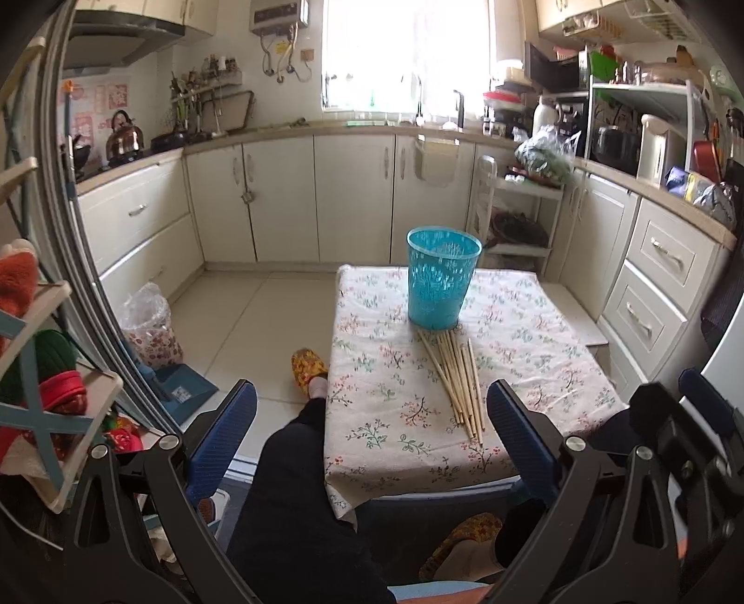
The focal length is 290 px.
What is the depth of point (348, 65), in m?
1.332
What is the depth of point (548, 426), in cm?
7.5
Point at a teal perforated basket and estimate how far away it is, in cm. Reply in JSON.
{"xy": [445, 259], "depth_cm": 42.6}
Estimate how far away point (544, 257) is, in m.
1.139
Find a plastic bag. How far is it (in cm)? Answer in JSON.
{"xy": [143, 317], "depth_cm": 78.7}
